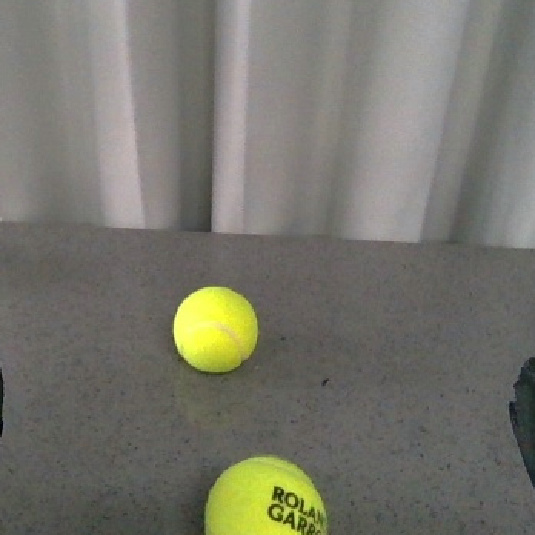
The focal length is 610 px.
1. how far left-right is the yellow tennis ball at pixel [266, 514] relative to the hand
Report lengths in mm. Positive means right.
28
2. Along the viewing direction, how far away is the yellow tennis ball at pixel [266, 514]? Report lengths in mm.
317
3. Based on the hand-eye camera, up or down to aim at the yellow tennis ball at pixel [266, 514]?
down
